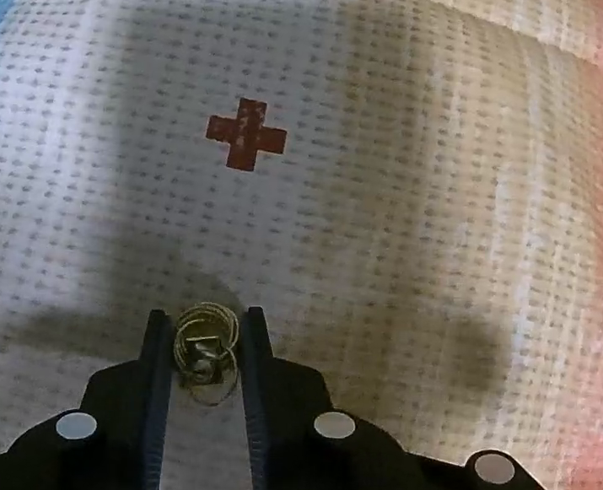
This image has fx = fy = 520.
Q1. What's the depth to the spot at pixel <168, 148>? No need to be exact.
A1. Roughly 13 centimeters.

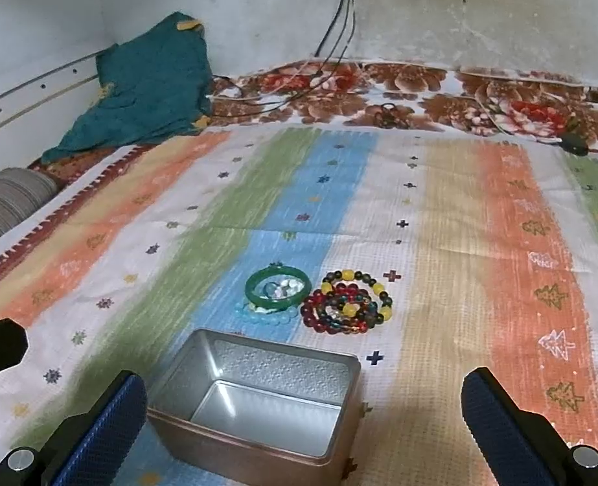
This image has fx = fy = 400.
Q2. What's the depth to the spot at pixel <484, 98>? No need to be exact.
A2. Roughly 86 centimeters.

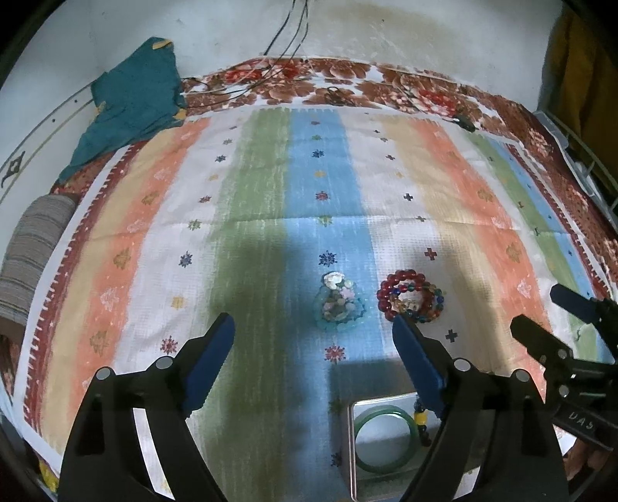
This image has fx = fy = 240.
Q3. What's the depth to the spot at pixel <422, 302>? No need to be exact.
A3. Roughly 26 centimeters.

